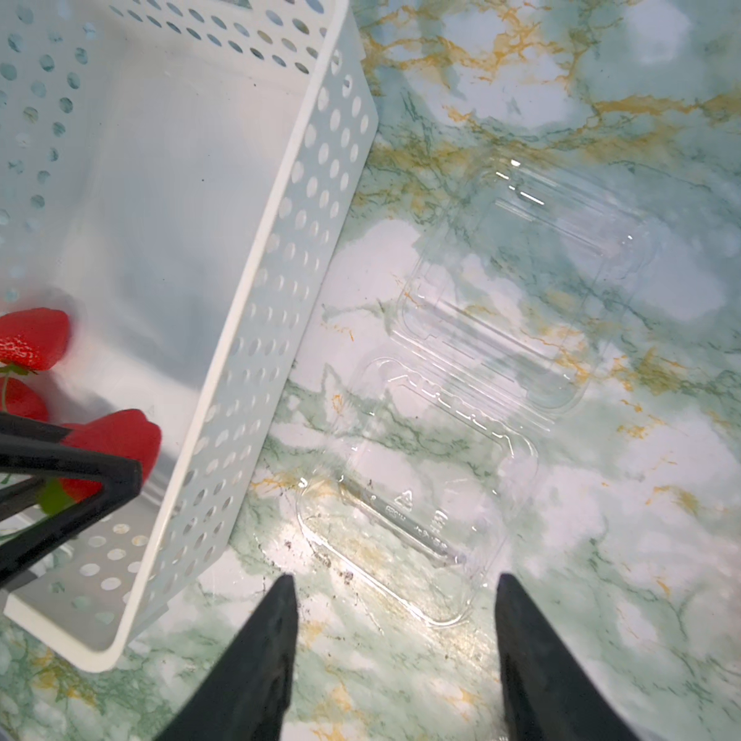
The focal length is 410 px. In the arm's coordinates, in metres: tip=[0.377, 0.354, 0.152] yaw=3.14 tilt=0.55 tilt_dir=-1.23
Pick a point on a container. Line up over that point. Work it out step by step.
Container: pixel (420, 485)
Going straight down, the gripper lands at: (435, 472)
Error right in the image ≈ -0.008 m
Error up in the image ≈ -0.007 m
Image right, in the arm's axes = (cos(yaw), sin(yaw)) = (cos(3.14), sin(3.14)) = (-1.000, 0.002)
Image up, in the arm's axes = (-sin(yaw), cos(yaw)) = (-0.002, -1.000)
Move = error right * image right + error up * image up = -0.008 * (-1.000, 0.002) + (-0.007) * (-0.002, -1.000) = (0.008, 0.007) m
Goal = tip + move = (0.377, 0.354) + (0.008, 0.007) = (0.385, 0.361) m
Distance to move = sqrt(0.008^2 + 0.007^2) = 0.011 m
Lined up before moving (within 0.02 m)? 0.011 < 0.02, so yes
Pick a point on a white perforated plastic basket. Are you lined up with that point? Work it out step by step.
White perforated plastic basket: pixel (153, 140)
Going straight down, the gripper lands at: (435, 472)
Error right in the image ≈ -0.186 m
Error up in the image ≈ 0.196 m
Image right, in the arm's axes = (cos(yaw), sin(yaw)) = (cos(3.14), sin(3.14)) = (-1.000, 0.002)
Image up, in the arm's axes = (-sin(yaw), cos(yaw)) = (-0.002, -1.000)
Move = error right * image right + error up * image up = -0.186 * (-1.000, 0.002) + 0.196 * (-0.002, -1.000) = (0.186, -0.196) m
Goal = tip + move = (0.377, 0.354) + (0.186, -0.196) = (0.563, 0.158) m
Distance to move = sqrt(0.186^2 + (-0.196)^2) = 0.270 m
Lined up (within 0.02 m)? 0.270 >= 0.02, so no
